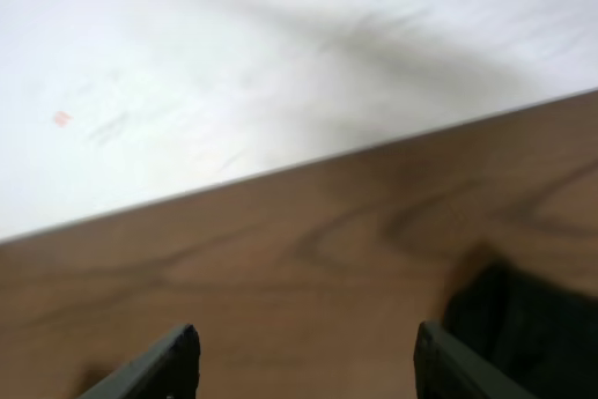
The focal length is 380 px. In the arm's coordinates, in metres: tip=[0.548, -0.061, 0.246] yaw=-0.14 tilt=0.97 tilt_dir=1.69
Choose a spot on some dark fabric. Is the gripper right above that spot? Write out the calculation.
Dark fabric: at (575, 345)
Spot straight below the gripper: (404, 378)
Gap right in the picture ≈ 0.124 m
Gap up in the picture ≈ 0.021 m
Picture right, in the arm's axes = (cos(yaw), sin(yaw)) = (cos(-0.14), sin(-0.14)) = (0.990, -0.140)
Picture up, in the arm's axes = (-sin(yaw), cos(yaw)) = (0.140, 0.990)
Move = gap right × picture right + gap up × picture up = 0.124 × (0.990, -0.140) + 0.021 × (0.140, 0.990) = (0.126, 0.003) m
New position = tip + move = (0.548, -0.061) + (0.126, 0.003) = (0.674, -0.058) m
Distance to move = √(0.126² + 0.003²) = 0.126 m
Lined up (within 0.02 m)? 0.126 ≥ 0.02, so no
